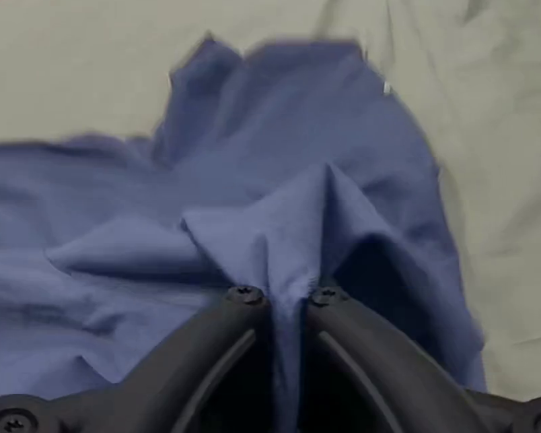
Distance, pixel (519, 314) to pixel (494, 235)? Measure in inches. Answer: I get 1.8 inches.
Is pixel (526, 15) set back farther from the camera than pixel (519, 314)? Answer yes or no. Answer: yes
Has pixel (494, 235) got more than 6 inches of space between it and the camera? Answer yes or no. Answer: yes
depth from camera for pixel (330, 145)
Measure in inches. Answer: Around 8.4 inches.
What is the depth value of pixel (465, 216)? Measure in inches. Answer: That's 7.7 inches.
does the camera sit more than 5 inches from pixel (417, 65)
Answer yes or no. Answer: yes
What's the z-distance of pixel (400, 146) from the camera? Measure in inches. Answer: Depth: 7.9 inches.
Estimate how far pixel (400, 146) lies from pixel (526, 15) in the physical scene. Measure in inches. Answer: The distance is about 10.4 inches.
